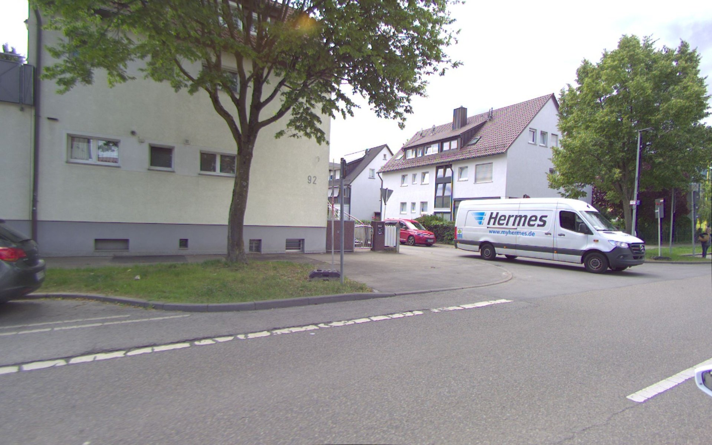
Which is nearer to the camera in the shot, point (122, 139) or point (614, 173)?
point (122, 139)

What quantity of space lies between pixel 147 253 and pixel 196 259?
275 centimetres

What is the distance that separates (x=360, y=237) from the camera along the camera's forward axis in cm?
1949

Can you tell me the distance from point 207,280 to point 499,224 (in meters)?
12.1

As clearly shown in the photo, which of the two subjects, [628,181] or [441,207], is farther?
[441,207]

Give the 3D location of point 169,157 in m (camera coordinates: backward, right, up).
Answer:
(-12.11, -6.28, 2.17)

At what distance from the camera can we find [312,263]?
10.9 m

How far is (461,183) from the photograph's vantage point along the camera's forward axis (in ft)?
101

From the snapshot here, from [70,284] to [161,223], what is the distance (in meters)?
4.93

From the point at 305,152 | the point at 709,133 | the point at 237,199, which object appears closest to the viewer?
the point at 237,199

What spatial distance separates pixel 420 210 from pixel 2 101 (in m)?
29.8

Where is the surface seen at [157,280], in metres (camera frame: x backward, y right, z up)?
(-7.75, -4.29, -1.14)

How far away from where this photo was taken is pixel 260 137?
13363 millimetres

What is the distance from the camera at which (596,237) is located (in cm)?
1243

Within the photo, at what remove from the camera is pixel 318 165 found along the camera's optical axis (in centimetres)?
1462

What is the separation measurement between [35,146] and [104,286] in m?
5.94

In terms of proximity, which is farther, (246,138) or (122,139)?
(122,139)

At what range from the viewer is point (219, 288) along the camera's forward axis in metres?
7.40

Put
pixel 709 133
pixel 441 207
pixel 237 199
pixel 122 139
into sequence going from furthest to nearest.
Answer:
pixel 441 207, pixel 709 133, pixel 122 139, pixel 237 199

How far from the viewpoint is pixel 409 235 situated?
81.3ft

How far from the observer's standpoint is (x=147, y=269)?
835 cm

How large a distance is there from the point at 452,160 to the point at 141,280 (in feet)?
91.8

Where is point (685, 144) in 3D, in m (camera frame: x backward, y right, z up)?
(-17.19, 15.36, 3.68)
